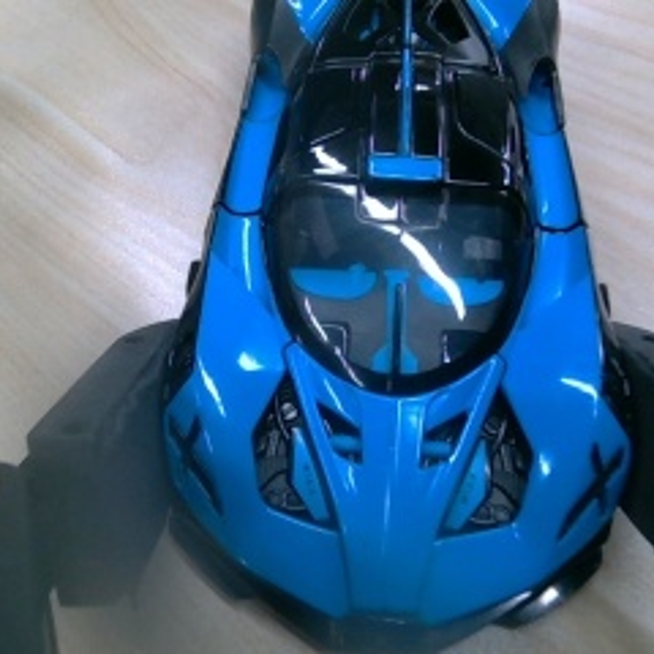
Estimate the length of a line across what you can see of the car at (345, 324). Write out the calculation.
True span ~ 5.7 cm
Endpoints: (178, 324), (609, 324)
Apparent span = 609 - 178 = 431 px
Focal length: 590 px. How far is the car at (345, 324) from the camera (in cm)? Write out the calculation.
Depth = focal length * true span / apparent span = 590 * 5.7 / 431 = 7.8 cm
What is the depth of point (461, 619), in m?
0.068
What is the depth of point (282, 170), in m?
0.087
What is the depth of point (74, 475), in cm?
6.1
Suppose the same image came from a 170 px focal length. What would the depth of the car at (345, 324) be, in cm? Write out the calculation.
Depth = focal length * true span / apparent span = 170 * 5.7 / 431 = 2.2 cm
